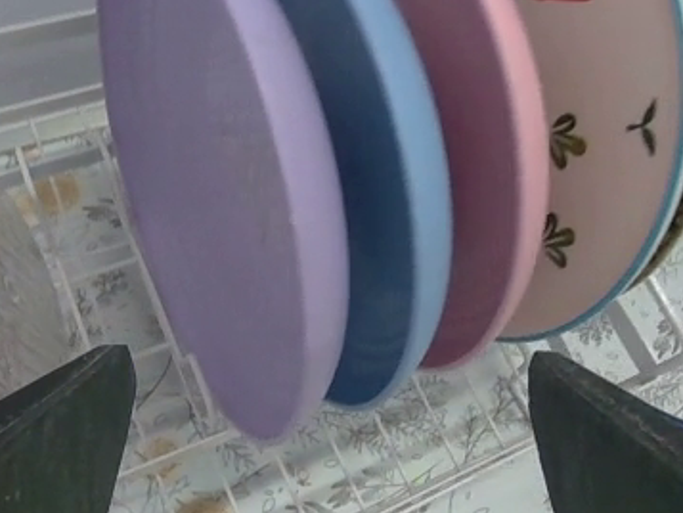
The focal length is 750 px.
The image puts the point at (x=632, y=469) at a depth of 99 millimetres.
From the look of it, the pale watermelon-printed plate @ (x=588, y=115) is 278 millimetres from the camera.
Of the point at (x=349, y=402) and the point at (x=379, y=98), the one nearer the lens is the point at (x=379, y=98).
